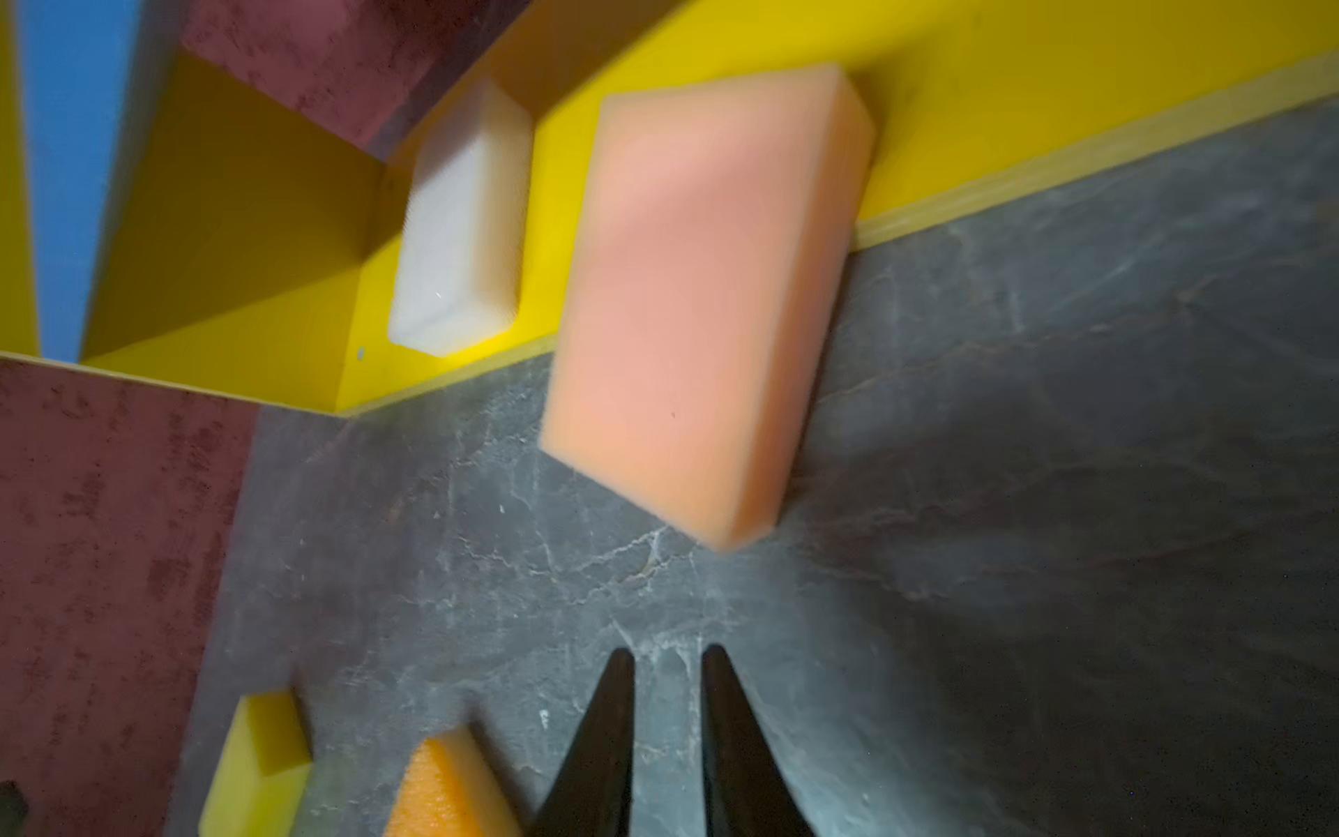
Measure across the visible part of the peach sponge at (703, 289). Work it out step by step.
Real span ~ 7.6 cm
Edges: (572, 257), (830, 321)
Span in the image = sqrt((830 - 572)**2 + (321 - 257)**2) = 266 px
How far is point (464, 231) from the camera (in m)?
0.197
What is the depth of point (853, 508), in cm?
11.8
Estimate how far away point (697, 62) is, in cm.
16.6
